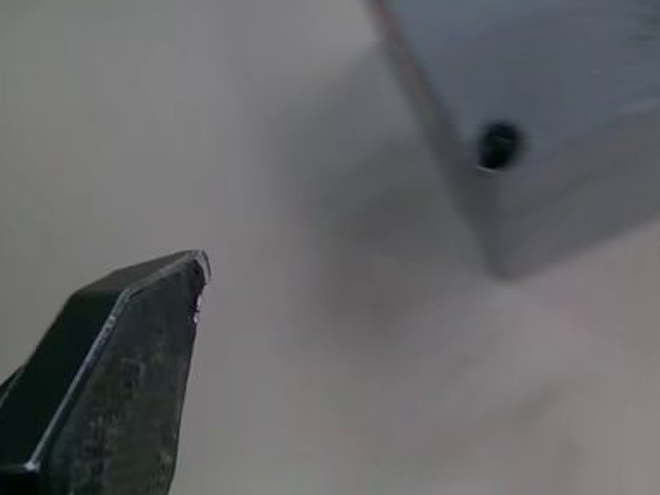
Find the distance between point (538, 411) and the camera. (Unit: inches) 5.5
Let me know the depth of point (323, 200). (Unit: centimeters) 17.3
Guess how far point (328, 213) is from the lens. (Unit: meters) 0.172
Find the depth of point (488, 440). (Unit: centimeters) 14.1
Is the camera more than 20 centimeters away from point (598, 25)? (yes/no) no
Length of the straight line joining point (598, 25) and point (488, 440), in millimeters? 86
